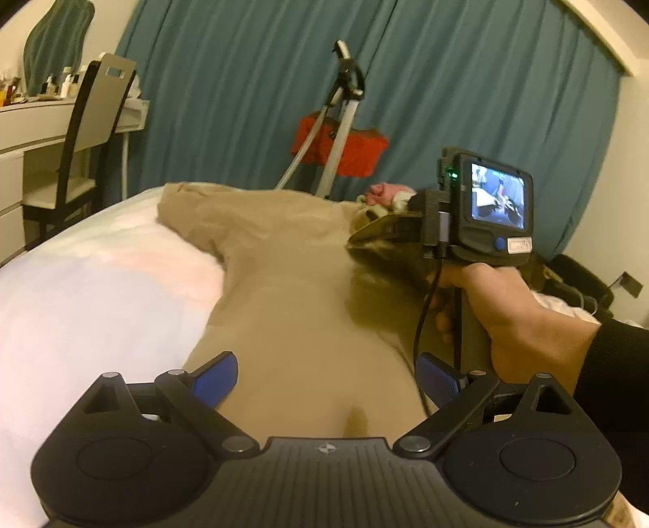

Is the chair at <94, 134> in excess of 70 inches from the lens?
no
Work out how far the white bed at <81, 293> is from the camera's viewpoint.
approx. 7.3 inches
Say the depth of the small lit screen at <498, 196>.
approx. 8.2 inches
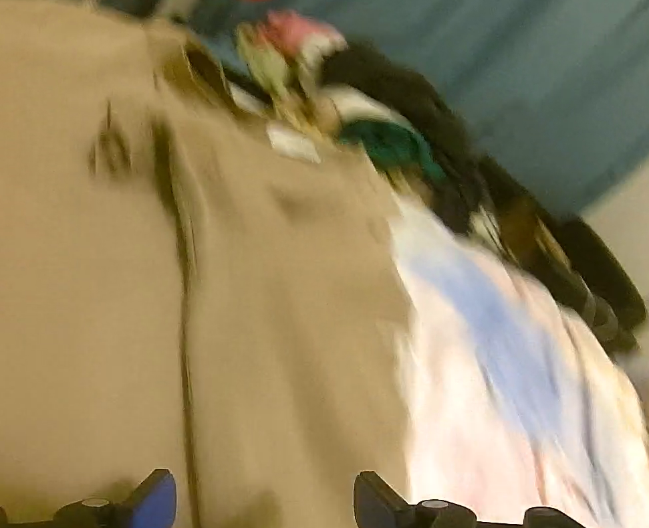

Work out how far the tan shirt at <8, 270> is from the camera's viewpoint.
approx. 7.4 inches
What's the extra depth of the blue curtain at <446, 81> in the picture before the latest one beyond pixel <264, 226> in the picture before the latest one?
approx. 33.1 inches
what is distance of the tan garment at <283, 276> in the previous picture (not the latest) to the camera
approx. 12.0 inches
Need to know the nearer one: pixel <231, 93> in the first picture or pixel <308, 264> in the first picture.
pixel <308, 264> in the first picture
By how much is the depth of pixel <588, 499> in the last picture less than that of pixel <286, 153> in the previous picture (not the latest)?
35.8 inches
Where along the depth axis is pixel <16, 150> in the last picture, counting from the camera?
approx. 9.1 inches
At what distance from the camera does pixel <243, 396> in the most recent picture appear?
approx. 9.1 inches
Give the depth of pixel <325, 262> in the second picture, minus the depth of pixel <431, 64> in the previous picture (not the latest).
-31.7 inches
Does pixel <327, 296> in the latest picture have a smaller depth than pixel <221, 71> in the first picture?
yes
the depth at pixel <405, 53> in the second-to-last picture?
approx. 44.9 inches
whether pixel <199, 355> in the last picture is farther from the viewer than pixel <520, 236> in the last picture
no
